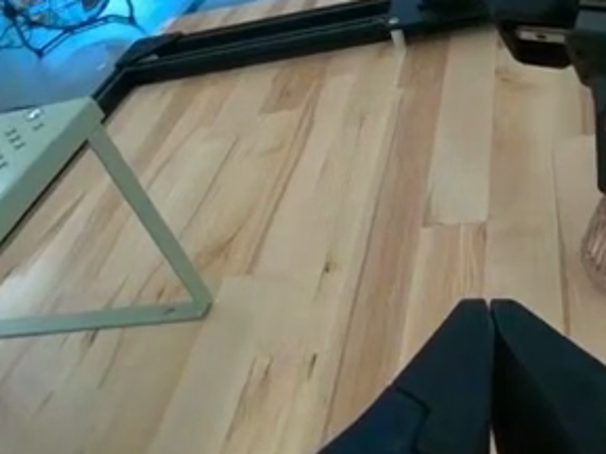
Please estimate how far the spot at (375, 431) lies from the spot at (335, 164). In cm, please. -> approx. 49.0 cm
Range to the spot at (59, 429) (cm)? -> approx. 42.8 cm
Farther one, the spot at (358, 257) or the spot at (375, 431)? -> the spot at (358, 257)
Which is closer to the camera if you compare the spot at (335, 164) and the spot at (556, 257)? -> the spot at (556, 257)
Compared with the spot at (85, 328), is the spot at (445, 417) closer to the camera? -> yes
